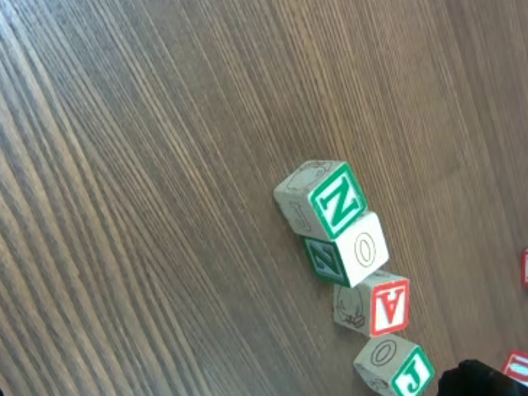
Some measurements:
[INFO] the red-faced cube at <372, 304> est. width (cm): 4
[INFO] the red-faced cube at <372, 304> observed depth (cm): 25
